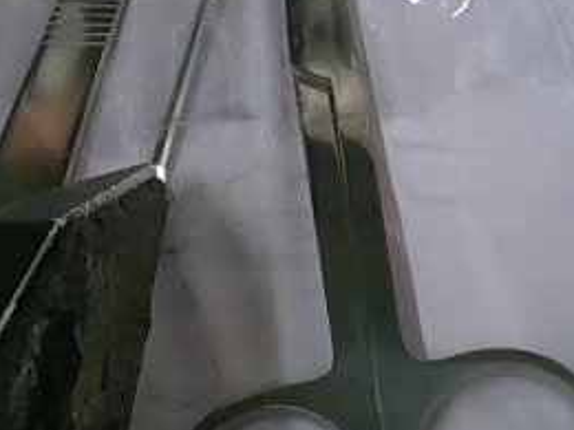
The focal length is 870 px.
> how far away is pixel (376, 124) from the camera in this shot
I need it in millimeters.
about 109 mm
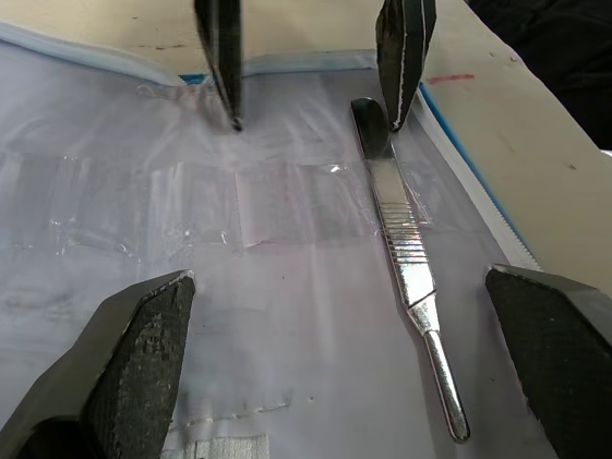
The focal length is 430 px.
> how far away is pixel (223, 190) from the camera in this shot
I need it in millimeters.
about 116 mm
